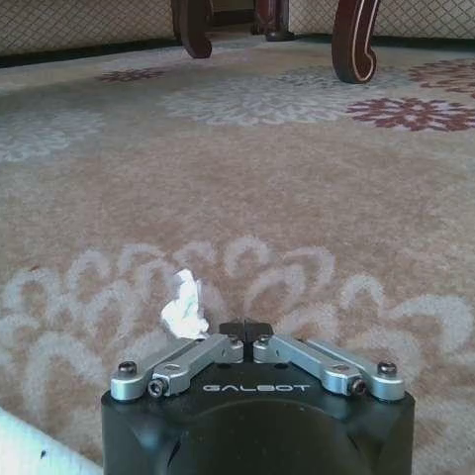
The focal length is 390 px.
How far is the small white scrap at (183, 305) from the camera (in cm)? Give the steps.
Physical size ≈ 2.4 cm
Opposite edges: (164, 309), (200, 302)
Size in pixels = √((200 - 164)² + (309 - 302)²) = 37 px
Depth = focal length · physical size / size in pixels = 390 · 2.4 / 37 = 25.3 cm
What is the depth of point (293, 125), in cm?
60.8
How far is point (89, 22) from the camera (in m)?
1.500
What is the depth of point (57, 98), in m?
0.889
